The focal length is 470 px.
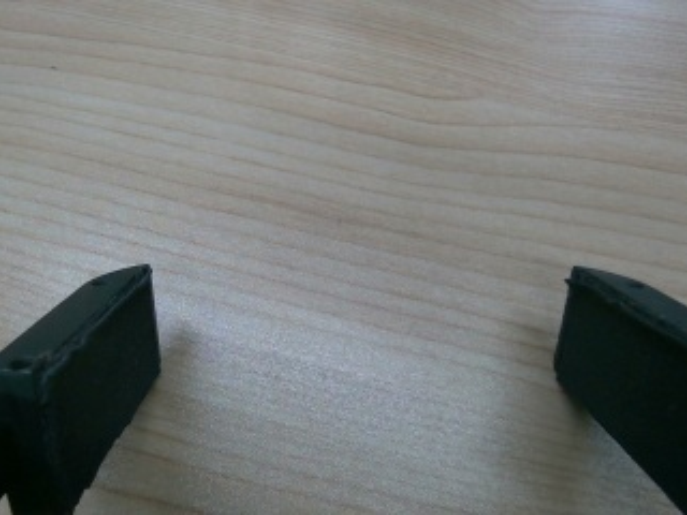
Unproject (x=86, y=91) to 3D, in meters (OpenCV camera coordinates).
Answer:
(-0.077, -0.050, 0.135)

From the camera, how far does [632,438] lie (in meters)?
0.073

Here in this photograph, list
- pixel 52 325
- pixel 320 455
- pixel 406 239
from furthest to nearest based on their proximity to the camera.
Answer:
1. pixel 406 239
2. pixel 320 455
3. pixel 52 325

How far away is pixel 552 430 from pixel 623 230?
5.6 cm

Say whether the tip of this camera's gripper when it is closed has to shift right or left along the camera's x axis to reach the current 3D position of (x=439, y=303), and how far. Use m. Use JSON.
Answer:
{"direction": "right", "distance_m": 0.020}

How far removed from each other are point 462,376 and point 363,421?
0.078ft

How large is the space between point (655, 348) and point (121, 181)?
0.121 metres

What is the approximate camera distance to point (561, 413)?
0.101 meters

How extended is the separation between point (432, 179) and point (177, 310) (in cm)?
7.3

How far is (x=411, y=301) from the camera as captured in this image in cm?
11.0

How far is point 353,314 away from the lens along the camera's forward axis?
108 millimetres

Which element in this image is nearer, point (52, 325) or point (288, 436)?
point (52, 325)

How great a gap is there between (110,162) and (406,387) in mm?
97

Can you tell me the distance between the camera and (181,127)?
130 millimetres

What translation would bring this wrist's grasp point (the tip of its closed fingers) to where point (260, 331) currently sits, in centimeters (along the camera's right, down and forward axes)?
(-2.1, 1.0, -0.7)

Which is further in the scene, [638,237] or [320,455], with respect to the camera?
[638,237]

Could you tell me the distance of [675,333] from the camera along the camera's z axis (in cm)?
6.5

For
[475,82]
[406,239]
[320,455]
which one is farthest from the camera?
[475,82]

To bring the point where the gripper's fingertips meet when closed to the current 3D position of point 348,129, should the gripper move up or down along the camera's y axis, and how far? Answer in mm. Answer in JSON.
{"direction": "up", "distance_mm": 43}

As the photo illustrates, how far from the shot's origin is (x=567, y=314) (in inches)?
3.37

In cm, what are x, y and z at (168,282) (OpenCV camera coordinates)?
(-4.2, 0.6, 11.0)

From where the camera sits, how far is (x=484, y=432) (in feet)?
0.322

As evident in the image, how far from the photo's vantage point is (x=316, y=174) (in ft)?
0.411

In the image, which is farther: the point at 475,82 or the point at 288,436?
the point at 475,82

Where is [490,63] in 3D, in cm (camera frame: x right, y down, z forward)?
(4.5, -6.0, 14.7)

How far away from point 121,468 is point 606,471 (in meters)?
0.097

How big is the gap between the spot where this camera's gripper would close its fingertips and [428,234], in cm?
2.3
